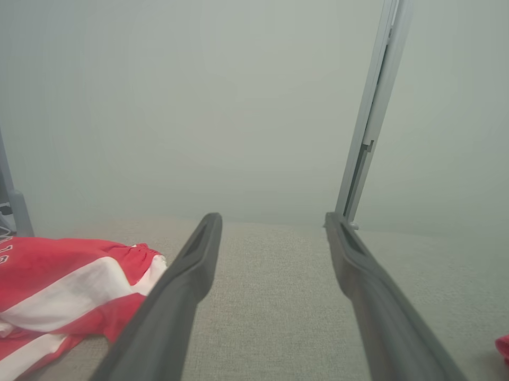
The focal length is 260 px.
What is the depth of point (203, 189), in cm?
76.1
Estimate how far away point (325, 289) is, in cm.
32.0
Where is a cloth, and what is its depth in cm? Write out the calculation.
Position in the image: (36, 292)
Endpoints: (52, 239), (52, 360)
Span in the image = 360 − 239 = 121 px
Physical span ≈ 9.8 cm
Distance = focal length × physical span / span in the image = 260 × 9.8 / 121 = 21.1 cm
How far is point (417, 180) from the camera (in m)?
0.779
